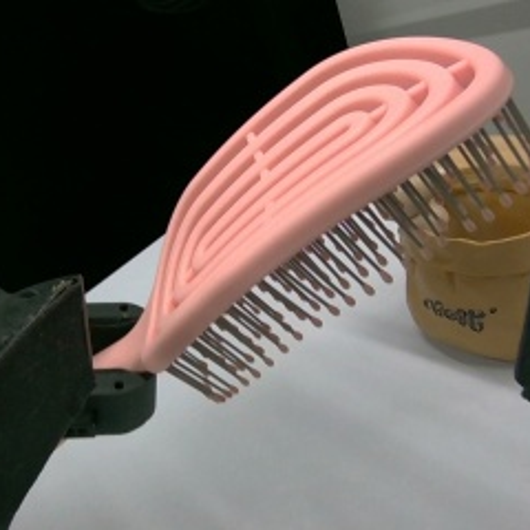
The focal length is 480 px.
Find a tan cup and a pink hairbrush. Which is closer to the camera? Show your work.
Tan cup: at (469, 283), depth ≈ 21.7 cm
Pink hairbrush: at (281, 237), depth ≈ 10.0 cm
Compare the depths: 10.0 < 21.7
Closer to the camera: pink hairbrush
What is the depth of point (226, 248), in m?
0.117
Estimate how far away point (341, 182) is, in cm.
9.5
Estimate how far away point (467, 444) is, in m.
0.214
